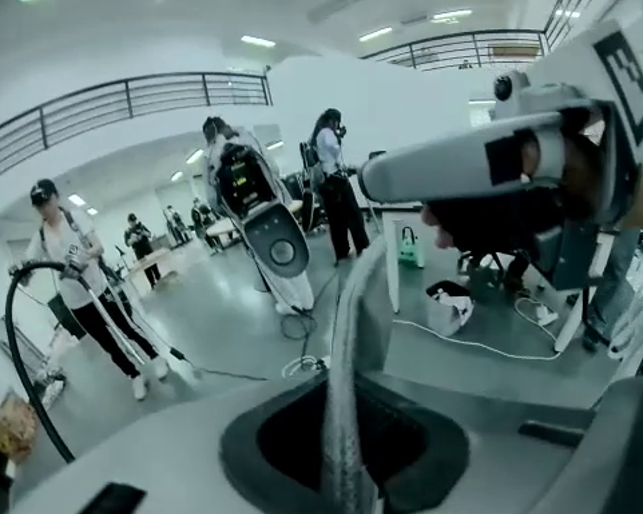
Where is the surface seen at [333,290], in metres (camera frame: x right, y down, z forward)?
(0.109, 0.307, 1.830)

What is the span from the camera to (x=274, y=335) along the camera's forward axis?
149.5 centimetres

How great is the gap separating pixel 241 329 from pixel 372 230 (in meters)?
2.062

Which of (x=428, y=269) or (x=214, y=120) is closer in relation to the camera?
(x=214, y=120)

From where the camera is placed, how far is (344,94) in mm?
3013

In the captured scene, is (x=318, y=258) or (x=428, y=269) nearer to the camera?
(x=428, y=269)

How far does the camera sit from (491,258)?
59.17 inches

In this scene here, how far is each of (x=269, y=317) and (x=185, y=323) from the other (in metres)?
1.129

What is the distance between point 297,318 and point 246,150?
1.268 m

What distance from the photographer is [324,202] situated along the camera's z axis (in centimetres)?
214.2

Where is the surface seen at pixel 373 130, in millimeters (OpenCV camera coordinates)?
(872, -2218, 3138)

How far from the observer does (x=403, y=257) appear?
1.886 metres

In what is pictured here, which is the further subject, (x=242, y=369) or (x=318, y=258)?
(x=318, y=258)

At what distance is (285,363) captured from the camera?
1224 mm

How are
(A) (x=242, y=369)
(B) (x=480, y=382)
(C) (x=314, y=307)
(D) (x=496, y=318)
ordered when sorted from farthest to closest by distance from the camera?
(C) (x=314, y=307) → (A) (x=242, y=369) → (D) (x=496, y=318) → (B) (x=480, y=382)

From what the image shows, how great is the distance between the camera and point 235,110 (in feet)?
12.405

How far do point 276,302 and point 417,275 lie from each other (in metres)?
1.345

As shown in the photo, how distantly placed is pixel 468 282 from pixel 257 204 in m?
1.640

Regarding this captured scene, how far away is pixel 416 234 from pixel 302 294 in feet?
3.826

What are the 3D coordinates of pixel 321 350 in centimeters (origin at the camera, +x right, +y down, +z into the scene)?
(-0.5, 62.0, 125.5)

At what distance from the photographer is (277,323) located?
5.287 feet

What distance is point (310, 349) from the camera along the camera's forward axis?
4.222 feet

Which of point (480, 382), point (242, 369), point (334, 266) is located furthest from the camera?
point (334, 266)
